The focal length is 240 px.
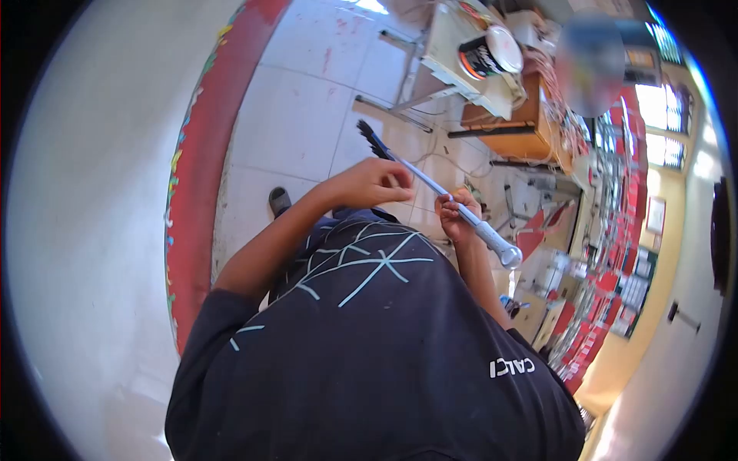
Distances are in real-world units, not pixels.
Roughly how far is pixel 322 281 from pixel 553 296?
10.280ft

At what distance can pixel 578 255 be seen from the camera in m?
1.73

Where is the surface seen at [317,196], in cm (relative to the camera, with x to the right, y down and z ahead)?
(-7.1, -5.4, 31.5)

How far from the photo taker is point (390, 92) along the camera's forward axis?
123.2 cm

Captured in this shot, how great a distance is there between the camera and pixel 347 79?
1149mm

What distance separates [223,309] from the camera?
0.25m

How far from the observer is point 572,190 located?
69.74 inches

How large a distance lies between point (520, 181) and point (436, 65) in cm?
181.7

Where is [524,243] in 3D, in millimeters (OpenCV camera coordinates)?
(1089, 53, 1394)

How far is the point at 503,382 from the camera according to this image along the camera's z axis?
14.7cm

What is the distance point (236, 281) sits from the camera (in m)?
0.28

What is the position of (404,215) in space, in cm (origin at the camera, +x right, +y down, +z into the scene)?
(23.9, -14.1, 157.7)

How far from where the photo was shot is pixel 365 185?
0.32 meters

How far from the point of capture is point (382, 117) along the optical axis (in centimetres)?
129.8

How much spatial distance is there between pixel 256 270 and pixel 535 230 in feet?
5.50

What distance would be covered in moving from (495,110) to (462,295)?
3.035 feet
